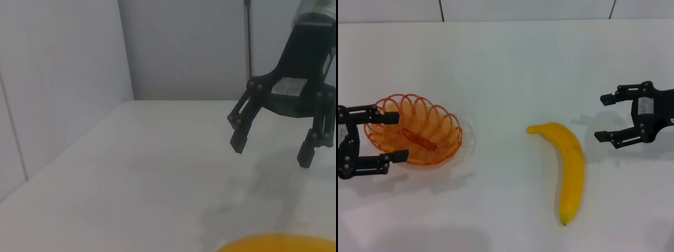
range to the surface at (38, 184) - 702 mm
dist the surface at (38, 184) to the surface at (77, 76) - 204 mm
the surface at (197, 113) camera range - 880 mm
